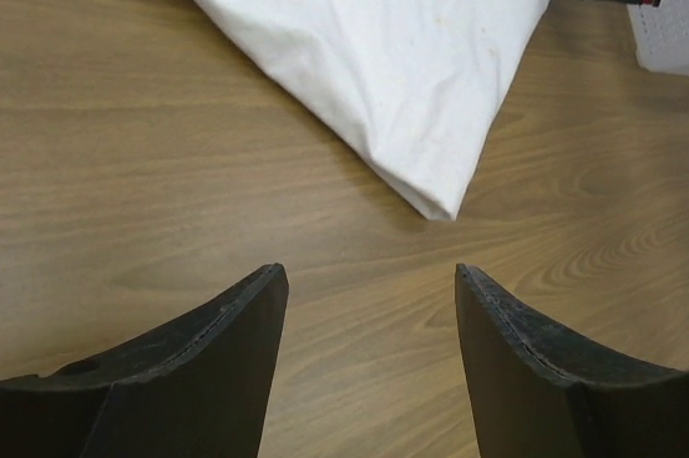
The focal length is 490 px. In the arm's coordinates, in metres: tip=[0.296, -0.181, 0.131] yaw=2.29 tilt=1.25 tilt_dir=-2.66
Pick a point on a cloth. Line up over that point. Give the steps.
Cloth: pixel (393, 21)
Going straight down, the gripper lands at: (243, 309)
Error right in the image ≈ 0.078 m
Error up in the image ≈ 0.191 m
Image right, in the arm's axes = (cos(yaw), sin(yaw)) = (cos(2.29), sin(2.29)) = (-0.659, 0.752)
Image up, in the arm's axes = (-sin(yaw), cos(yaw)) = (-0.752, -0.659)
Move = error right × image right + error up × image up = 0.078 × (-0.659, 0.752) + 0.191 × (-0.752, -0.659) = (-0.195, -0.067) m
New position = tip + move = (0.296, -0.181) + (-0.195, -0.067) = (0.101, -0.248) m
Length of the move = √((-0.195)² + (-0.067)²) = 0.206 m
Already lined up (within 0.02 m)? 0.206 ≥ 0.02, so no
